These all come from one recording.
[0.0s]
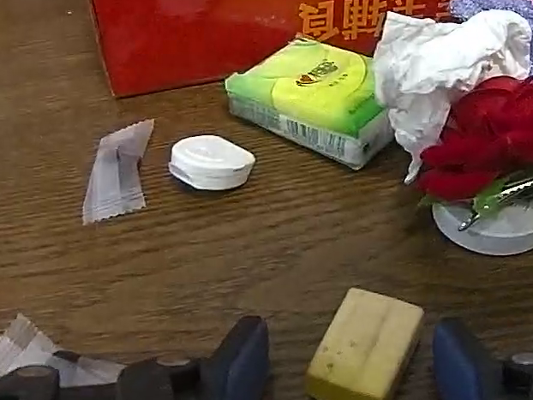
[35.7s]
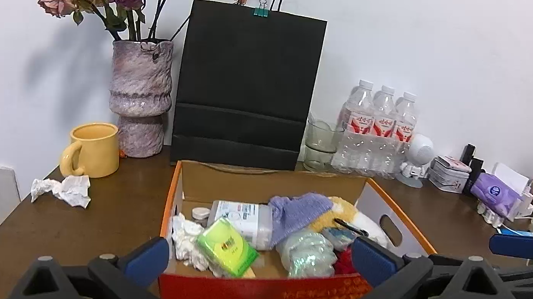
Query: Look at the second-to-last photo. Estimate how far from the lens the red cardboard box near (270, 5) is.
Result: ~27.1 cm
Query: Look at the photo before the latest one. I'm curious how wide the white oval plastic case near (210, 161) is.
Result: ~2.9 cm
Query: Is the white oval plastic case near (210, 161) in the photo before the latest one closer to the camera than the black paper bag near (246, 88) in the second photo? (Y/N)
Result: Y
